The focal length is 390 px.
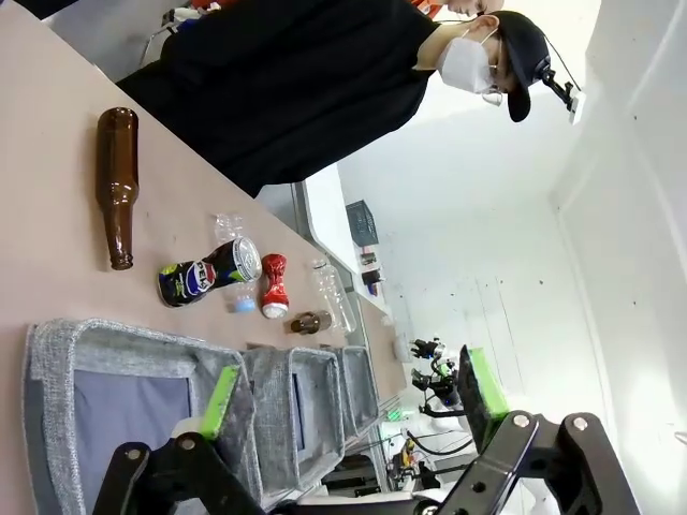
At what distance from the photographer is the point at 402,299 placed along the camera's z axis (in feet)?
12.23

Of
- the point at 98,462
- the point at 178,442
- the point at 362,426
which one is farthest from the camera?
the point at 362,426

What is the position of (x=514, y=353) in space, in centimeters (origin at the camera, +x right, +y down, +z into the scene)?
(157.7, 83.4, 330.3)

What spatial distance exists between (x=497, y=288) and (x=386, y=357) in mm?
1616

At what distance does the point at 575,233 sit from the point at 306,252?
9.733ft

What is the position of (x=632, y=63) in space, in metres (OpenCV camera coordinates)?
(1.565, -1.082, 1.483)

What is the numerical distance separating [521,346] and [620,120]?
2197 millimetres

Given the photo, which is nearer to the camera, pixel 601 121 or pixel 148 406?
pixel 148 406

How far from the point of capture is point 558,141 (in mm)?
2486

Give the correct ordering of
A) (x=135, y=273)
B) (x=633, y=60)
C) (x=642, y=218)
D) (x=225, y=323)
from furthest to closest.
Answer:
(x=642, y=218) > (x=633, y=60) > (x=225, y=323) > (x=135, y=273)

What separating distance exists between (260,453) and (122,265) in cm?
31.7

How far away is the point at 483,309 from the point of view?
3475mm

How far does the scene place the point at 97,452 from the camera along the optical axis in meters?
0.29

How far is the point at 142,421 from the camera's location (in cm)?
36.3

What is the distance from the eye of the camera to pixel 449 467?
7.030 ft

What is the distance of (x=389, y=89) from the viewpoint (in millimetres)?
741

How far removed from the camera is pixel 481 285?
3.53 meters

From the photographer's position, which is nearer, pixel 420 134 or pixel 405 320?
pixel 420 134

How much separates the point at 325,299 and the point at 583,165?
2521 millimetres

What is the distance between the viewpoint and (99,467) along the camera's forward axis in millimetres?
283

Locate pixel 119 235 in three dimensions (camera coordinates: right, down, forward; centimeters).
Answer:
(-24.2, -3.0, 37.2)

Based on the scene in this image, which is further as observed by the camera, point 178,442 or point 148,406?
point 148,406

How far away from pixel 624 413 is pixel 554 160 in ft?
7.57
